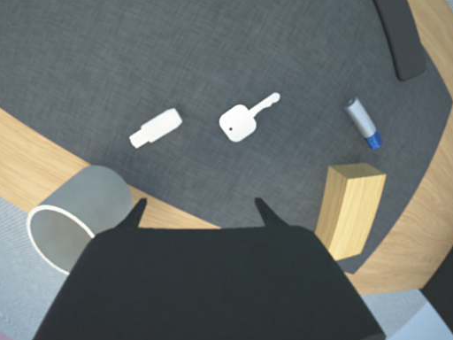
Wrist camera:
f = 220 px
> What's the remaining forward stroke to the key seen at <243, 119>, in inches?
~2.0 inches
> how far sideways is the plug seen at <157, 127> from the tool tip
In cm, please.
3.7 centimeters left
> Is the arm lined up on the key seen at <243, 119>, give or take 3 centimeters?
No
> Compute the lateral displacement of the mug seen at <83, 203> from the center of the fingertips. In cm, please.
8.9 centimeters left
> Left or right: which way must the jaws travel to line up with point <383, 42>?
Right
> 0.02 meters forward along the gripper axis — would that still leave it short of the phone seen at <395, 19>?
Yes
